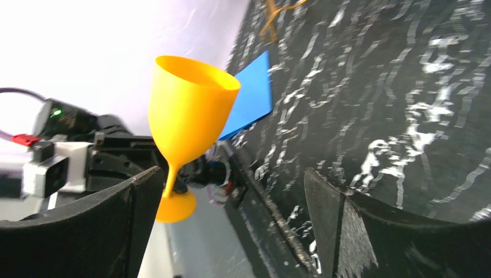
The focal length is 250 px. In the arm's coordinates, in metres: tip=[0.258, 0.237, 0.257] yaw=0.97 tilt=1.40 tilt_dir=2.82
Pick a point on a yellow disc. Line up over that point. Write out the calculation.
Yellow disc: pixel (178, 205)
Going straight down, the gripper lands at: (428, 197)
Offset right in the image: about -0.176 m
Offset up in the image: about 0.001 m
Image right, in the arm's axes = (cos(yaw), sin(yaw)) = (cos(0.97), sin(0.97)) = (0.565, 0.825)
Image up, in the arm's axes = (-sin(yaw), cos(yaw)) = (-0.825, 0.565)
Move = offset right * image right + offset up * image up = -0.176 * (0.565, 0.825) + 0.001 * (-0.825, 0.565) = (-0.100, -0.145) m
New position = tip + move = (0.258, 0.237) + (-0.100, -0.145) = (0.158, 0.092) m
Length of the move = sqrt((-0.100)^2 + (-0.145)^2) = 0.176 m
Lined up before the move (within 0.02 m)? 0.176 >= 0.02, so no
